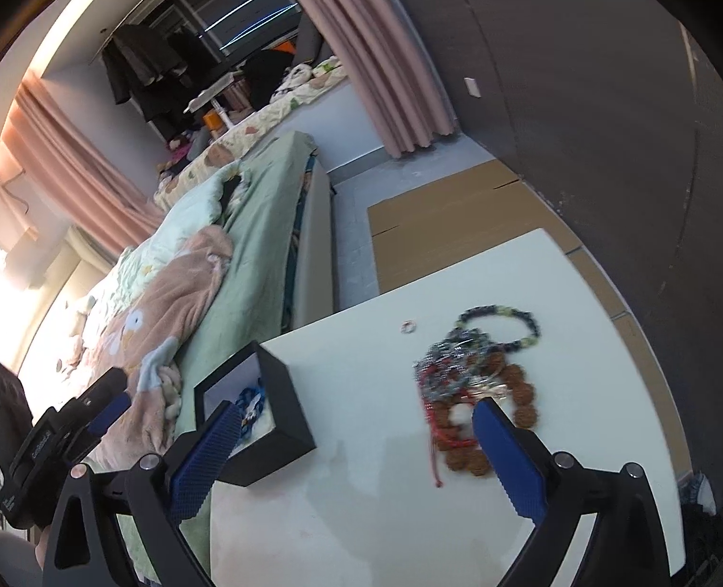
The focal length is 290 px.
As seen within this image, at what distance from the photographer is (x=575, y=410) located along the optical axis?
0.16 m

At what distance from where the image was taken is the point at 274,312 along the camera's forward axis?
1.880 ft

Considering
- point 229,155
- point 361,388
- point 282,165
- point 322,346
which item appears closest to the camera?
point 361,388

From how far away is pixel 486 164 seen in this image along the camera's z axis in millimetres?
1186

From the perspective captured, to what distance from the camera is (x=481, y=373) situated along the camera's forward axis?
204mm

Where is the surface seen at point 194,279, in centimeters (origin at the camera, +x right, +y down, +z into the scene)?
(-36.3, -3.6, 56.5)

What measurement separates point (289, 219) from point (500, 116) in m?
0.89

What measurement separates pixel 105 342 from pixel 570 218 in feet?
5.29

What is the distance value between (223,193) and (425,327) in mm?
874

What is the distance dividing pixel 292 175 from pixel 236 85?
5.184 feet

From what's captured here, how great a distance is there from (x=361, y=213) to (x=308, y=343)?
1139mm

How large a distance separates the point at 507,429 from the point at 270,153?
142.8 centimetres

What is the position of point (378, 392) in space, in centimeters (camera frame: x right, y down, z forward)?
(1.6, 9.1, 25.9)

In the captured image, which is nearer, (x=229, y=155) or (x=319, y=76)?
(x=319, y=76)

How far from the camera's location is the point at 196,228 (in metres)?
0.76

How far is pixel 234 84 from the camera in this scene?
170.6 centimetres

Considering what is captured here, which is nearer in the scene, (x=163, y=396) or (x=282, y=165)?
(x=163, y=396)

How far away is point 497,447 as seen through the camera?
0.08m

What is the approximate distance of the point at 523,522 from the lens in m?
0.13

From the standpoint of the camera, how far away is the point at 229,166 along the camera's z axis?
97.1 centimetres

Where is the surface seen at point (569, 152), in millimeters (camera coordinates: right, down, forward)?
(569, -401, 587)

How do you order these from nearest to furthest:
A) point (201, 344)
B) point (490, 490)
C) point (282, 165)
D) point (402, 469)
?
point (490, 490)
point (402, 469)
point (201, 344)
point (282, 165)

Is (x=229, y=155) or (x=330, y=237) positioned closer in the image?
(x=330, y=237)
